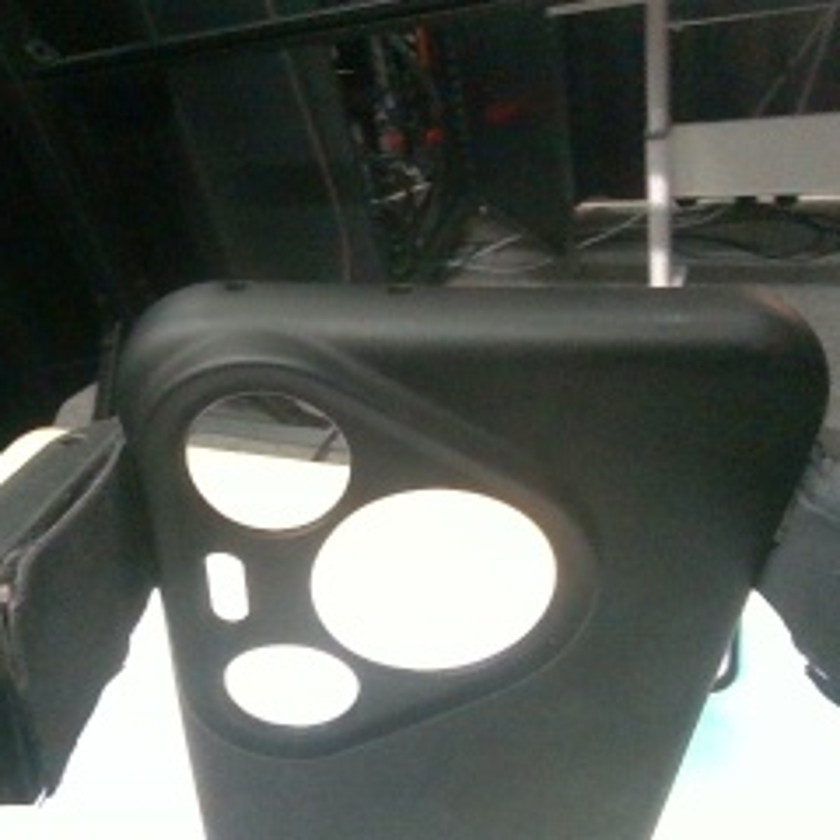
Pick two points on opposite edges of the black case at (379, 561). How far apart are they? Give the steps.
True span: about 7.0 cm
Edges: (159, 561), (761, 561)
Span in the image = 761 - 159 = 602 px
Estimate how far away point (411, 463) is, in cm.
8.2
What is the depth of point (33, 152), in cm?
135.1
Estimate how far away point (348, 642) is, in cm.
9.2
